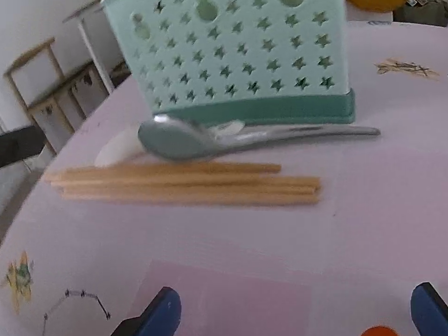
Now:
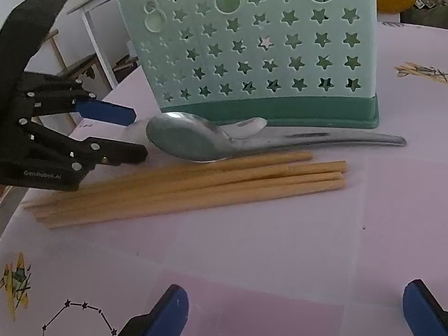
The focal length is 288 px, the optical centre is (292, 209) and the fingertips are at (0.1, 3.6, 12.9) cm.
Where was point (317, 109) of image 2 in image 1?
[295, 108]
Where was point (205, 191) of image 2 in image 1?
[191, 187]
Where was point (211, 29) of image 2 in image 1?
[194, 37]
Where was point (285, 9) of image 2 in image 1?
[259, 16]
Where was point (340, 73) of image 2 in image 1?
[314, 73]
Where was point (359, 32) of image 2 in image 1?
[329, 33]
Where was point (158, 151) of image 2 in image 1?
[149, 152]
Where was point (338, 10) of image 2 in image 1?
[308, 14]
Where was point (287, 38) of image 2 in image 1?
[263, 43]
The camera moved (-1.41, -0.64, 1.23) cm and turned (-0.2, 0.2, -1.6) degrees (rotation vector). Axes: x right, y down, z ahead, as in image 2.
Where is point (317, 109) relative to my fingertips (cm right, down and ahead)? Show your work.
Match in image 1: (295, 108)
Lens distortion: small
With the camera's turn undone = (295, 108) rotated by (0.2, -0.2, 1.6) degrees = (297, 107)
Disparity in x = 297 - 317 = -20 px
Pixels from centre = 297 - 292 = 5 px
Depth = (focal length * move right - pixels from centre * move ahead) / disparity = (288 * (-1.41) - 5 * 1.23) / (-20) = (-406.08 - 6.15) / (-20) = -412.23 / (-20) = 20.6 cm
Right of the camera: about 1.9 cm
Down from the camera: about -7.5 cm
From the fingertips = (right, down, depth) - fingertips = (1.9, -7.5, 20.6) - (0.1, 3.6, 12.9) = (1.8, -11.1, 7.7) cm
Is that point where the fingertips would close? no
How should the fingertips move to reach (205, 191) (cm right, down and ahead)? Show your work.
Match in image 1: (191, 187)
Lens distortion: too large to triangulate
Depth by eye: about 17.0 cm
Right of the camera: about -5.3 cm
Down from the camera: about -1.1 cm
From the fingertips = (right, down, depth) - fingertips = (-5.3, -1.1, 17.0) - (0.1, 3.6, 12.9) = (-5.4, -4.7, 4.1) cm
Is that point where the fingertips would close? no
